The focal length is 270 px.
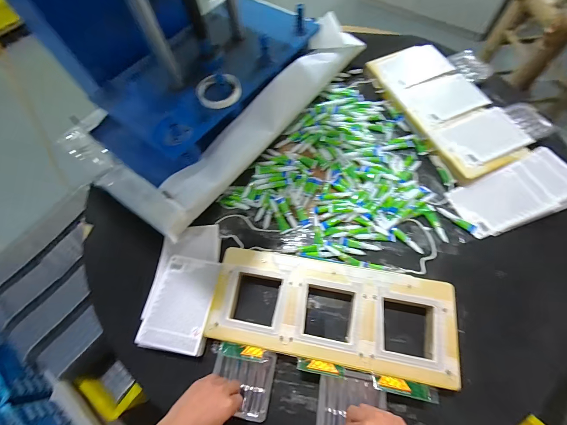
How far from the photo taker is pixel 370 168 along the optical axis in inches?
24.48

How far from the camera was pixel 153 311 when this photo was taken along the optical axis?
50.0 cm

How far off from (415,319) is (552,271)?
0.287m

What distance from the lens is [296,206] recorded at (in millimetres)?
592

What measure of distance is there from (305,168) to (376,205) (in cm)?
18.5

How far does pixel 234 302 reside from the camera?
509mm

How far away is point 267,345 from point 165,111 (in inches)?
19.03

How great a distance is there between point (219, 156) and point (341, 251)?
0.333m

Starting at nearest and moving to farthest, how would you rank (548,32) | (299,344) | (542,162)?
(299,344) < (542,162) < (548,32)

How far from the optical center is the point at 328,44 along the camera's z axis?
67.8 centimetres

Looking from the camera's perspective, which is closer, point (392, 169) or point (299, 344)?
point (299, 344)

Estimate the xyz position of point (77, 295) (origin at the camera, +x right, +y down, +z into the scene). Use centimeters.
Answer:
(-52.0, 20.9, 67.7)

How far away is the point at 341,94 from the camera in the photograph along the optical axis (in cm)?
72.2

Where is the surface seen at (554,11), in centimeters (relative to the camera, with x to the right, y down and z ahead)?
(113.7, -84.6, 112.3)

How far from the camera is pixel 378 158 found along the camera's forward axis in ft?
2.044

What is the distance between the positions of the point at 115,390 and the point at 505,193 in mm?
1027

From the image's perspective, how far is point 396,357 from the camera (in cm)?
44.3

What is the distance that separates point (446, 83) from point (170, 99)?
68.1 centimetres

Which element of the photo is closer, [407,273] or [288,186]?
[407,273]

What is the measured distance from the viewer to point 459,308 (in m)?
0.492

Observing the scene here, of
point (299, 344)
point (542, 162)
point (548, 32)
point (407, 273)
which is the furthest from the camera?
point (548, 32)

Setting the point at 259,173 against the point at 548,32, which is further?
the point at 548,32

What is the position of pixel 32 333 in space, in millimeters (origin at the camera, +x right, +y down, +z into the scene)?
(-598, 287, 637)
